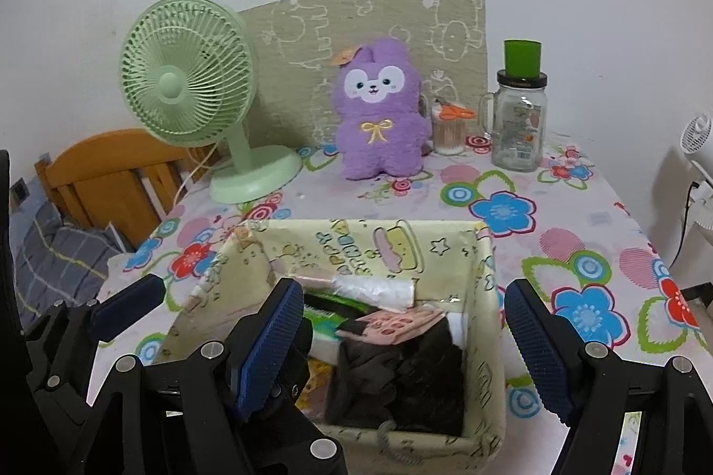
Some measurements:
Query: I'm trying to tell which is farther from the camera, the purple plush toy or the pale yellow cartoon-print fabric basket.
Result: the purple plush toy
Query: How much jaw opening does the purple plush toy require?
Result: 4.7 inches
